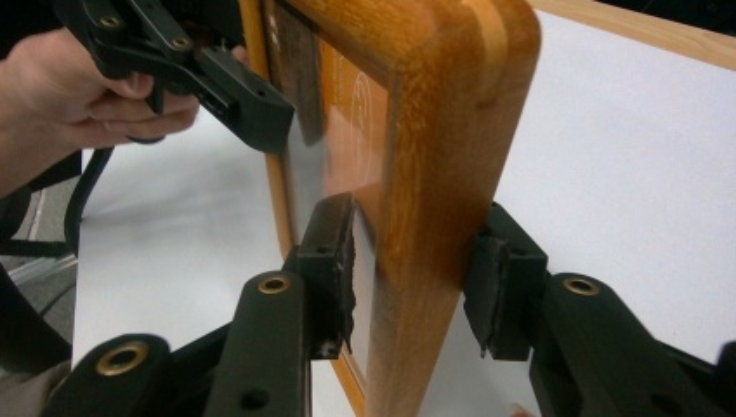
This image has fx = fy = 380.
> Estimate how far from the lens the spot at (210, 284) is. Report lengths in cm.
24.5 cm
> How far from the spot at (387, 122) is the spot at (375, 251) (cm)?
3.1 cm
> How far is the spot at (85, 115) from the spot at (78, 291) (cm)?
13.1 cm
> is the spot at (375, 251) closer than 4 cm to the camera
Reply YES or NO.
NO
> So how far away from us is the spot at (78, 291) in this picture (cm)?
26.1 cm
